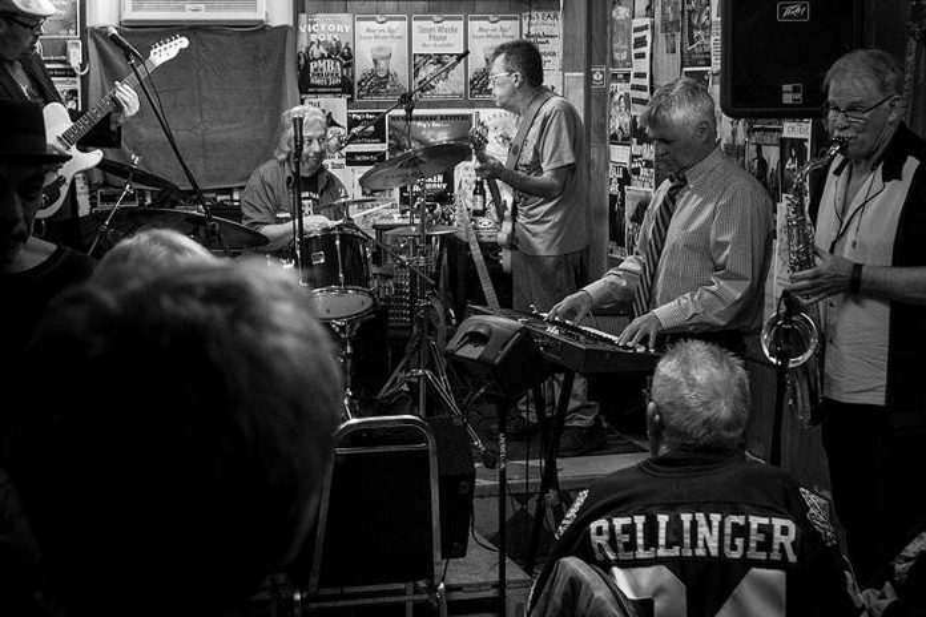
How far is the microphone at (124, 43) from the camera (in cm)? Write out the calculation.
Edge pixels: (108, 27), (140, 62)
Real size across the line of sight ≈ 18.4 cm
Apparent size = sqrt((140 - 108)^2 + (62 - 27)^2) = 47 px
Focal length ≈ 1310 px
Depth = focal length * real size / apparent size = 1310 * 18.4 / 47 = 512.9 cm
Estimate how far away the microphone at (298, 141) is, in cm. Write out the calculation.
Edge pixels: (298, 115), (298, 166)
Real size across the line of sight ≈ 22.6 cm
Apparent size = 166 - 115 = 51 px
Depth = focal length * real size / apparent size = 1310 * 22.6 / 51 = 580.5 cm
